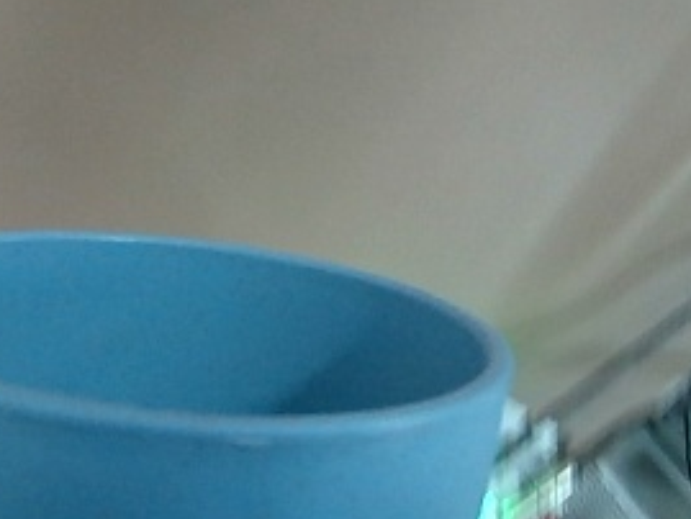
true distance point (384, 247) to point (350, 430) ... 497 mm
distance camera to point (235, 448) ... 82 mm
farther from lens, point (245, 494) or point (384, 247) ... point (384, 247)
